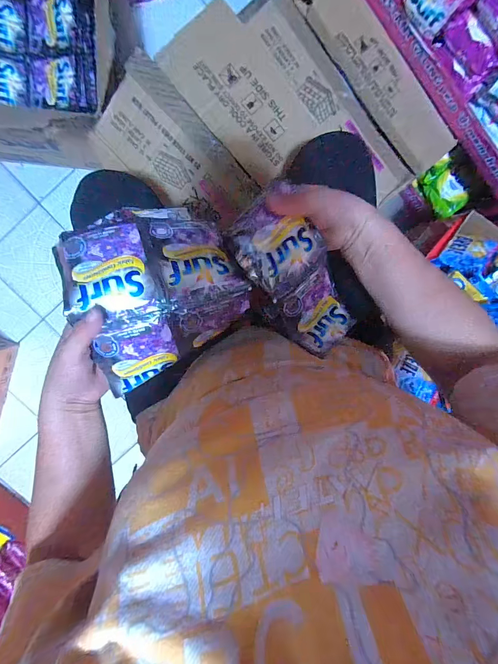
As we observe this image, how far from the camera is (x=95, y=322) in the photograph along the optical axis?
0.293 meters

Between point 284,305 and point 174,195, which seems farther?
point 174,195

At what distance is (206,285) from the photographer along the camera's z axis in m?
0.321

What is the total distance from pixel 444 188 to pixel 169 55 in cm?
60.8

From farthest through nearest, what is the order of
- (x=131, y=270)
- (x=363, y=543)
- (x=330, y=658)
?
(x=131, y=270) > (x=363, y=543) > (x=330, y=658)

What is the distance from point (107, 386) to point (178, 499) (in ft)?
0.678

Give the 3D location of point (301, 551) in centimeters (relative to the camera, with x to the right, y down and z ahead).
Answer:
(2.9, 11.9, 17.2)

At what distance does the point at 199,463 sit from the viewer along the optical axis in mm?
202

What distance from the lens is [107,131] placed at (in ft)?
1.697

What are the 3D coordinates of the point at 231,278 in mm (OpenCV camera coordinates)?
(-18, -55, 328)

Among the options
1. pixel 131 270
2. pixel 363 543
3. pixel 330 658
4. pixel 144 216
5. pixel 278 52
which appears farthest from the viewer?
pixel 278 52

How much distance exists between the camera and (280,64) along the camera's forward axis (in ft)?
1.785

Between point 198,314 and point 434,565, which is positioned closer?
point 434,565

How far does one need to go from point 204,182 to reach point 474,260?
0.485m

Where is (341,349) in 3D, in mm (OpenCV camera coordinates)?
(112, 21, 384)

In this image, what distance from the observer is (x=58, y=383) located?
12.31 inches

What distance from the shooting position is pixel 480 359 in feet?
0.932

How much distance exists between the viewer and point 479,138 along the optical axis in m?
0.560

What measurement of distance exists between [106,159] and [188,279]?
1.222 feet

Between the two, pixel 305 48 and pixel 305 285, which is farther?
pixel 305 48

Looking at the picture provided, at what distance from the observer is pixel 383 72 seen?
21.68 inches

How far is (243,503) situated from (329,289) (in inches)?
10.75

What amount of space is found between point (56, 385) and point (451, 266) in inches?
24.47
